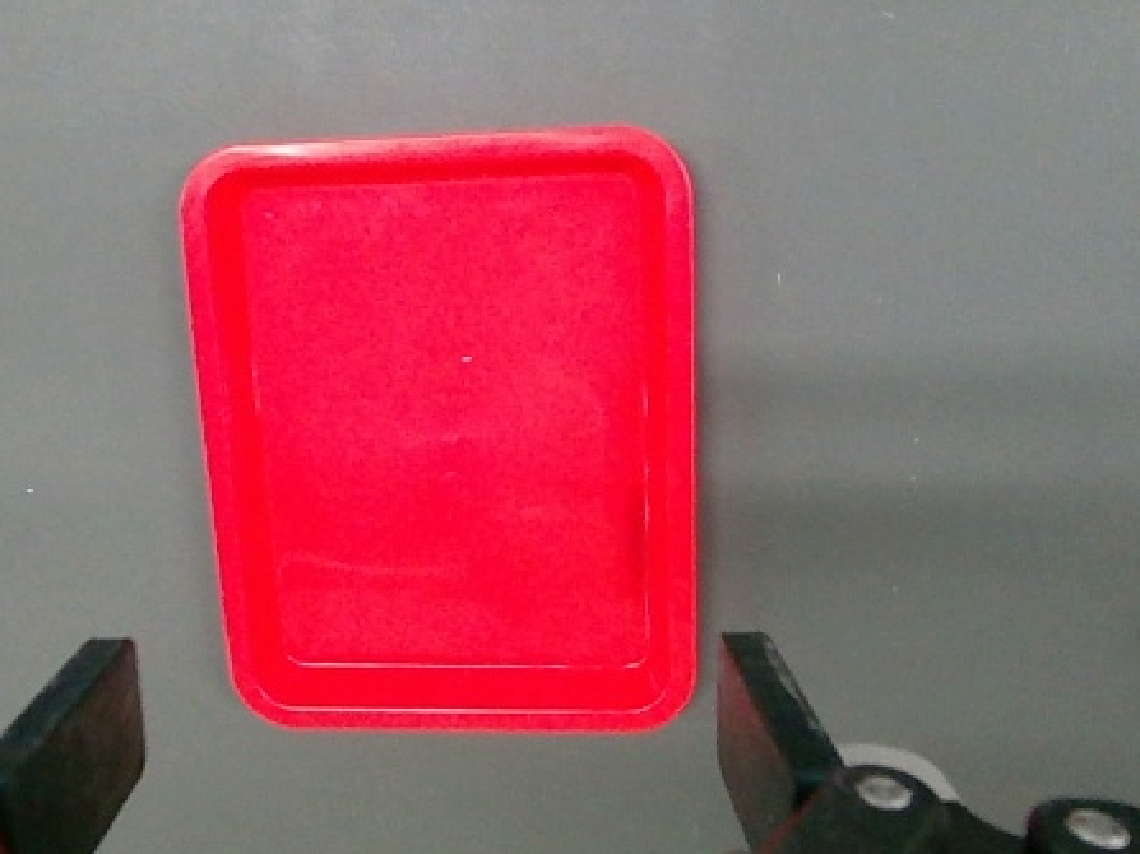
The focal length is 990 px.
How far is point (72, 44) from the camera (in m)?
0.53
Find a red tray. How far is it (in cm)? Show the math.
Position in the image: (445, 322)
Endpoints: (436, 140), (441, 728)
Apparent size = sqrt((441 - 436)**2 + (728 - 140)**2) = 588 px
True size ~ 33.2 cm
Distance from the camera = focal length * true size / apparent size = 990 * 33.2 / 588 = 55.9 cm
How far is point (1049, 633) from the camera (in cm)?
54.9
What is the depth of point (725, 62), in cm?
50.5
